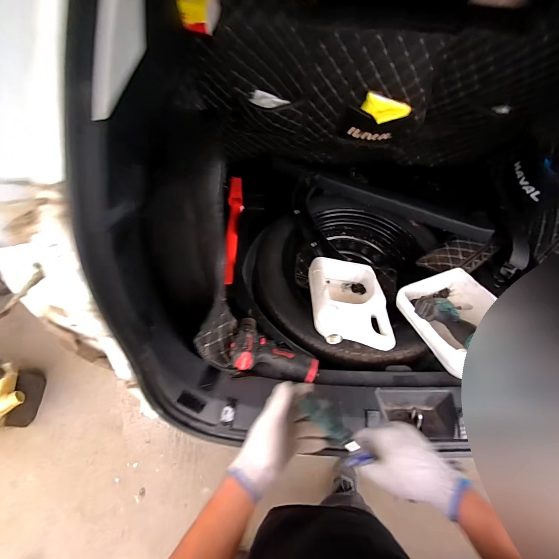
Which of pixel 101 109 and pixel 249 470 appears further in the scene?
pixel 249 470

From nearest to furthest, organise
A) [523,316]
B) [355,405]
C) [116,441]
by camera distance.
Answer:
[355,405]
[523,316]
[116,441]

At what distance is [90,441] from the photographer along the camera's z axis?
3.965 feet

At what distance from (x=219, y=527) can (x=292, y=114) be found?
94.2 cm

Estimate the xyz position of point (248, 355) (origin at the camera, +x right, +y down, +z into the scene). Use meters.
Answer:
(-0.068, 0.167, 0.630)

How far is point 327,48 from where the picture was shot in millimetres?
684

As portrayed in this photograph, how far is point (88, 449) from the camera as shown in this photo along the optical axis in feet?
3.946

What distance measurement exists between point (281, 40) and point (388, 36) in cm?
24.9

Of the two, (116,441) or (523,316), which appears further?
(116,441)

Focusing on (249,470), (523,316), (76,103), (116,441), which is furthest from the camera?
(116,441)

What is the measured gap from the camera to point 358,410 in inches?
24.53

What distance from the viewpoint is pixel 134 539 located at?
110.7 cm

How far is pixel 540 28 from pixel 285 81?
24.26 inches

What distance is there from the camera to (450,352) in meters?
0.675

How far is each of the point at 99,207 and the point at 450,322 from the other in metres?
0.727

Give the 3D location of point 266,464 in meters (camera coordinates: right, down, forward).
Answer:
(-0.019, 0.255, 0.393)

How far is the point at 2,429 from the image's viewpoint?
1.170 m

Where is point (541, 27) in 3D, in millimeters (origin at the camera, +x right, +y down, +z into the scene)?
(625, -601, 678)

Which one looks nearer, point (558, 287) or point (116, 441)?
point (558, 287)

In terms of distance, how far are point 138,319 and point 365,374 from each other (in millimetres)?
536

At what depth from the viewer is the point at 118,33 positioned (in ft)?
0.978

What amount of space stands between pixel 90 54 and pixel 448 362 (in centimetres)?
83.0

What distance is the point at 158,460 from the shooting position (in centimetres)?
121.5
